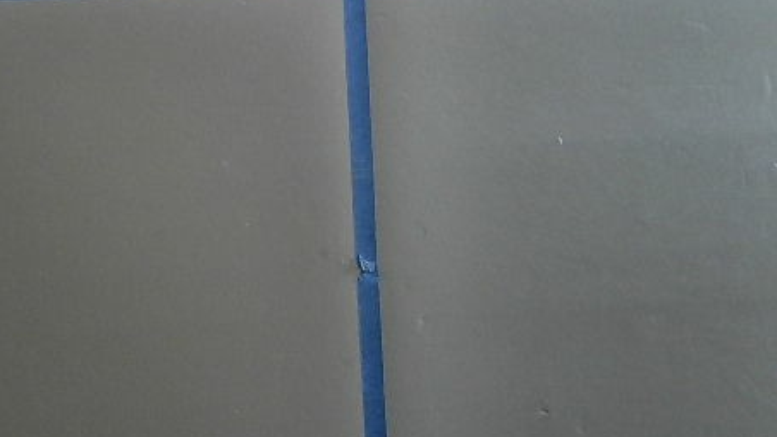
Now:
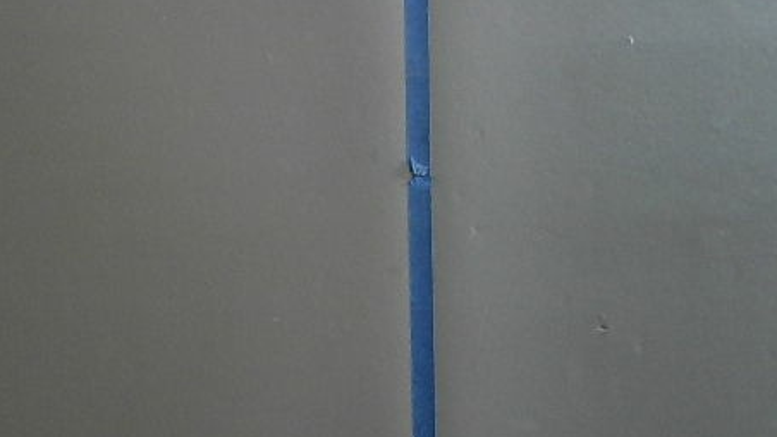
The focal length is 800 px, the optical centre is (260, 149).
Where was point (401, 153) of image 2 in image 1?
[350, 251]
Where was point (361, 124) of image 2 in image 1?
[312, 224]
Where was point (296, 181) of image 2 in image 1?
[252, 279]
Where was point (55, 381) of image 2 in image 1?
out of view
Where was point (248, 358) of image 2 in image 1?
out of view
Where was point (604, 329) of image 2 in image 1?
[546, 413]
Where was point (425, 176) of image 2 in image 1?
[373, 271]
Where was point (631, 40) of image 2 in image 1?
[561, 140]
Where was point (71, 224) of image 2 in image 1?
[39, 325]
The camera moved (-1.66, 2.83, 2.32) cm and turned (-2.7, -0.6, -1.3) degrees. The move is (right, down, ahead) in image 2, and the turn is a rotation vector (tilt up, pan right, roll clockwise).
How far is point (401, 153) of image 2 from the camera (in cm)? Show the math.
Same point in image 1: (350, 251)
Lens distortion: small
With the camera's turn undone = (350, 251) rotated by (2.7, 0.6, 1.3) degrees = (356, 215)
Disparity in y = 215 - 153 = 62 px
Pixels from centre = 215 - 149 = 66 px
Depth = (focal length × move down - pixels from centre × move ahead) / disparity = (800 × 2.83 - 66 × 2.32) / 62 = (2264 - 153.12) / 62 = 2110.88 / 62 = 34.0 cm
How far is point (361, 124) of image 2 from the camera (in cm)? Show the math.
Same point in image 1: (312, 224)
Lens distortion: small
With the camera's turn undone = (312, 224) rotated by (2.7, 0.6, 1.3) degrees = (319, 187)
Disparity in y = 187 - 124 = 63 px
Pixels from centre = 187 - 149 = 38 px
Depth = (focal length × move down - pixels from centre × move ahead) / disparity = (800 × 2.83 - 38 × 2.32) / 63 = (2264 - 88.16) / 63 = 2175.84 / 63 = 34.5 cm
